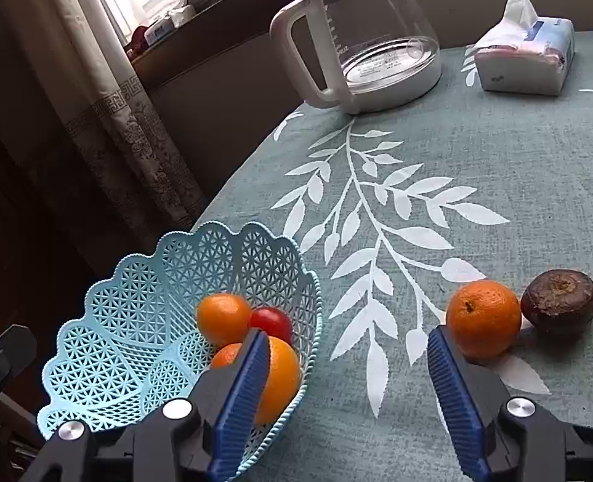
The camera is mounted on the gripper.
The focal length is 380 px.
(1) Tell me the distance between the camera and pixel column 497, row 257. Reply in plain English.
Solution: 0.212 meters from the camera.
(2) Estimate, in the real 3D scene, the distance from pixel column 238, row 247 to pixel column 470, row 405. Reply in plain English.
Solution: approx 0.228 meters
(3) Pixel column 238, row 247: how much farther than pixel column 201, row 471? Reply in plain English.
Solution: 0.220 meters farther.
(4) What's the camera depth reading for pixel column 267, row 146? Reply in plain English.
Solution: The depth is 0.462 meters.
